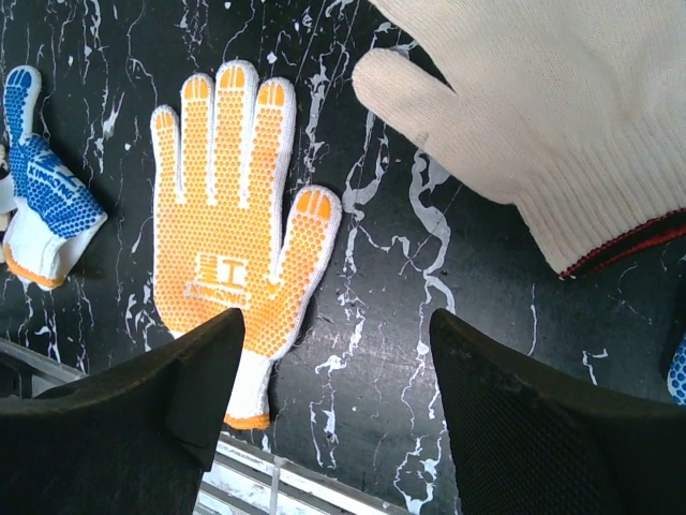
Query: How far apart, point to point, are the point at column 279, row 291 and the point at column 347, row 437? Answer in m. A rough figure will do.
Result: The segment joining the point at column 279, row 291 and the point at column 347, row 437 has a length of 0.10 meters.
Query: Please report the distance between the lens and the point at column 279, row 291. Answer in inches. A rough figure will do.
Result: Relative to the camera, the point at column 279, row 291 sits at a depth of 10 inches.
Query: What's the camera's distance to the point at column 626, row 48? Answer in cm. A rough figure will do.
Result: In this image, the depth of the point at column 626, row 48 is roughly 17 centimeters.
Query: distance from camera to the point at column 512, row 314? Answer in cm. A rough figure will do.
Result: In camera coordinates, the point at column 512, row 314 has a depth of 21 centimeters.
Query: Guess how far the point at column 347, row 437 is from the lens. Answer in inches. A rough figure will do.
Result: From the lens, the point at column 347, row 437 is about 10 inches away.
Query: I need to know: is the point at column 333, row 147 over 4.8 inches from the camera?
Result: Yes
